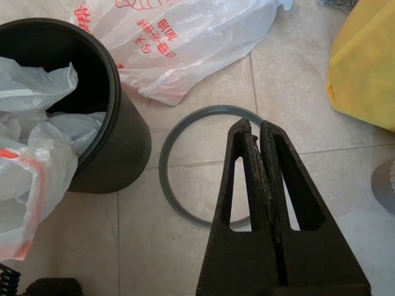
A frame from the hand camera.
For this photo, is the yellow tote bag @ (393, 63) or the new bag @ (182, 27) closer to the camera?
The yellow tote bag
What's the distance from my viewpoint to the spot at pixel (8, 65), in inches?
16.6 inches
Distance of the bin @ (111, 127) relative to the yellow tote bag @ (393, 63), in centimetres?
44.0 centimetres
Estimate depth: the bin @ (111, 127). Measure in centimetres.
41.0 centimetres
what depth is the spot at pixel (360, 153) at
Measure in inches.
25.0 inches
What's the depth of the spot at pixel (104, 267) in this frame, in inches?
25.7 inches
